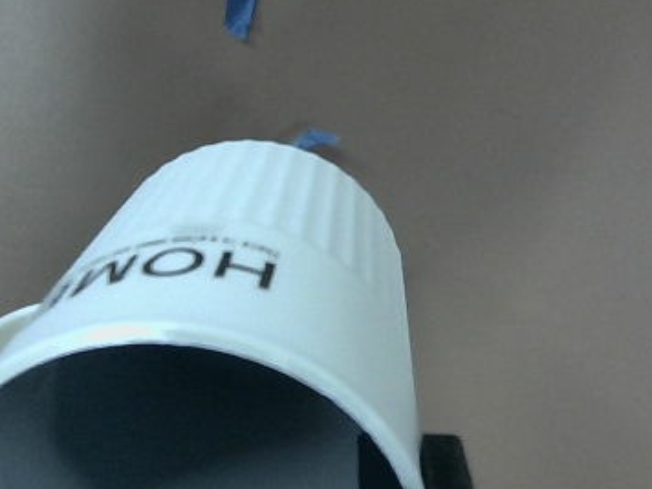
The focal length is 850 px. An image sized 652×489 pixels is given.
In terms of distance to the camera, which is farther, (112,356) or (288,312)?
(112,356)

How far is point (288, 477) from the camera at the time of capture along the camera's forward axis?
20.6 centimetres

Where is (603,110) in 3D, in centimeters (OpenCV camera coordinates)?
(8.0, -3.8, 24.1)

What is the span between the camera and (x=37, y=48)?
230mm

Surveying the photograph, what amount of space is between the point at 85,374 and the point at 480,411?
0.422ft

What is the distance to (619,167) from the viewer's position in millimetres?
247

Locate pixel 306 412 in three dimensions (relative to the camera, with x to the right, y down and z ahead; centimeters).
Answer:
(-0.5, 4.4, 22.5)

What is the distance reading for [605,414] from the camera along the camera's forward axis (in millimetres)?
276

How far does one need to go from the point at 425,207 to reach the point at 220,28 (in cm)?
7.8

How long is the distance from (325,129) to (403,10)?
0.131 ft

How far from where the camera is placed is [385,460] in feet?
0.480

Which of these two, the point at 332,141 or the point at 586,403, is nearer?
the point at 332,141

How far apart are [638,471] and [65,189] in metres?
0.203

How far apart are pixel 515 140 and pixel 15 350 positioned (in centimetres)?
15.5

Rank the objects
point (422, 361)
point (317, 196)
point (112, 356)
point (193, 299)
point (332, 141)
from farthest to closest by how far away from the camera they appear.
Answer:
point (422, 361)
point (332, 141)
point (112, 356)
point (317, 196)
point (193, 299)

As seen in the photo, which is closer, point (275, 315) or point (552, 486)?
point (275, 315)

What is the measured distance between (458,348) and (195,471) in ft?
0.312

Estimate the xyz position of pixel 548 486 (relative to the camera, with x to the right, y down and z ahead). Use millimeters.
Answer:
(73, 79, 285)

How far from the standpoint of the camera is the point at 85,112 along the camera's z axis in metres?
0.237

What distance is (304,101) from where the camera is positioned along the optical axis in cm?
23.8

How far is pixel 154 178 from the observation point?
217 mm

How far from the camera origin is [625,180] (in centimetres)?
24.8

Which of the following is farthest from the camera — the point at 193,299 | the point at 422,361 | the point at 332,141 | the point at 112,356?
the point at 422,361
